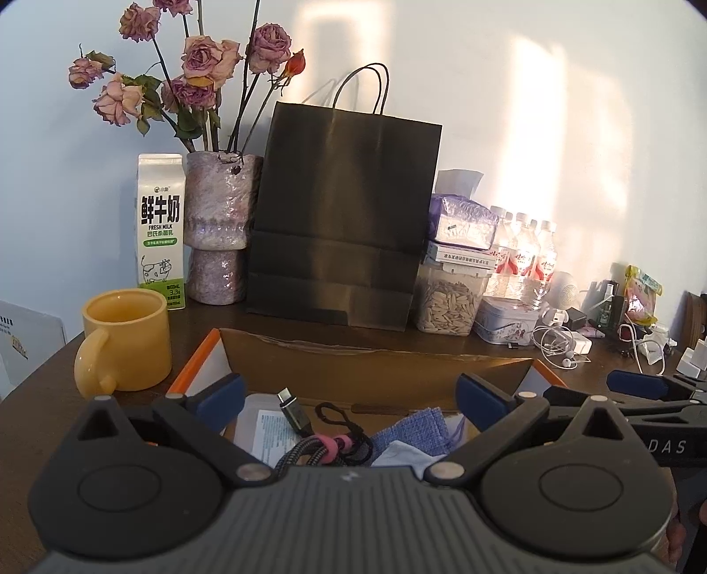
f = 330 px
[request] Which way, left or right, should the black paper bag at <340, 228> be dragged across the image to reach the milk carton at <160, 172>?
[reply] left
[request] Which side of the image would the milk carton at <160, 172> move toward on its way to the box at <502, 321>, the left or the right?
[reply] right
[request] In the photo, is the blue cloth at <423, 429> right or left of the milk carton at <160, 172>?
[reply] right
